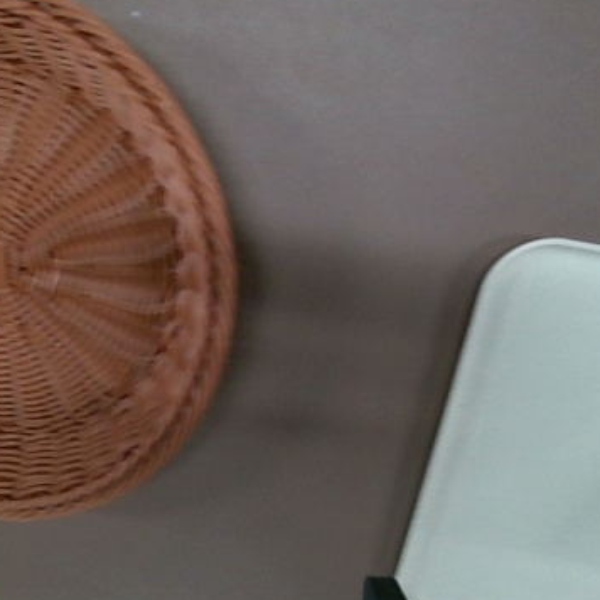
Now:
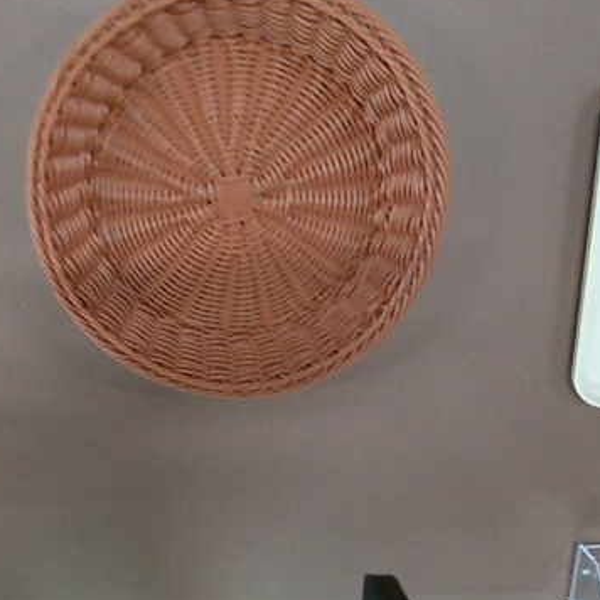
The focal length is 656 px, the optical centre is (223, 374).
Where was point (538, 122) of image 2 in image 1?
[398, 266]
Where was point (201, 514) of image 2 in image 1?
out of view
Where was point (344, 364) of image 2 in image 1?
[75, 508]
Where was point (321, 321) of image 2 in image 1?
[80, 439]
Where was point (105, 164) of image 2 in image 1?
out of view
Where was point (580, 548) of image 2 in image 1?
out of view
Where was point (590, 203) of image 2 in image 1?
[451, 385]
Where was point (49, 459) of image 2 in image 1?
out of view
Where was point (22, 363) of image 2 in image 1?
out of view
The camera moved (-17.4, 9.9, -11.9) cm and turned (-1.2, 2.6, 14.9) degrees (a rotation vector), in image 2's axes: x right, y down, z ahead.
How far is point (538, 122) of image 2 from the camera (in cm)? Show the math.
In image 1: (398, 266)
Lens distortion: small
Corrected for the turn = (398, 266) rotated by (1.2, -2.6, -14.9) degrees = (332, 216)
Parallax in x = 332 - 538 = -206 px
Pixels from centre = 332 - 223 = 109 px
Depth = (focal length × move right - pixels from centre × move ahead) / parallax = (656 × (-17.4) - 109 × (-11.9)) / (-206) = (-11414.4 - (-1297.1)) / (-206) = -10117.3 / (-206) = 49.1 cm
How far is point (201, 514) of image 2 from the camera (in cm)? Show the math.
In image 1: out of view, so can't triangulate
Depth by eye ≈ 61.3 cm
